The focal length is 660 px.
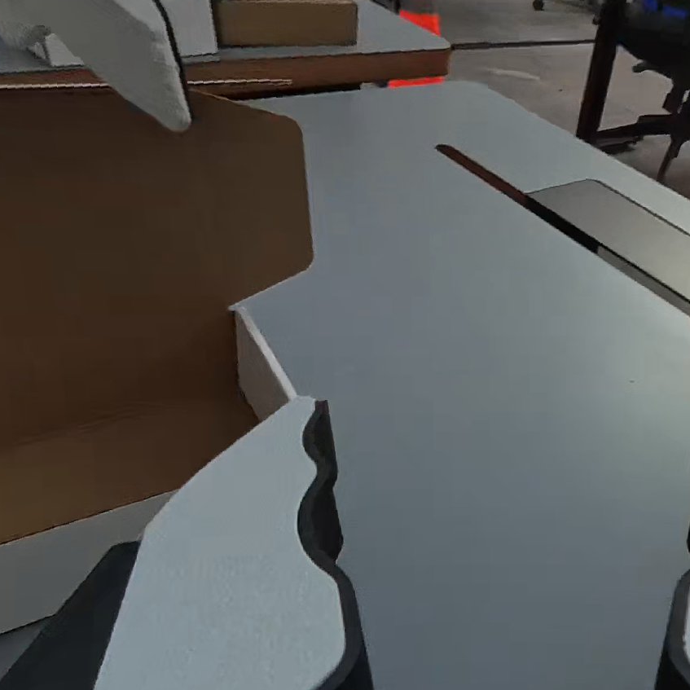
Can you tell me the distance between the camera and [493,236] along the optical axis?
0.544 meters

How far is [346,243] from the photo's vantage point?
52.5cm

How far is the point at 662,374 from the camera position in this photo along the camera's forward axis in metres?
0.403

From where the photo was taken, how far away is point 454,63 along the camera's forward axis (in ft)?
11.314

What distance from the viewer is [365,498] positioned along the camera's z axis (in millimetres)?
327

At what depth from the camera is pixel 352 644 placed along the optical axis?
72mm

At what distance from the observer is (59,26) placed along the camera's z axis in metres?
0.176

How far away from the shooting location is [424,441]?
35.8cm

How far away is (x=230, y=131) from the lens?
307 mm
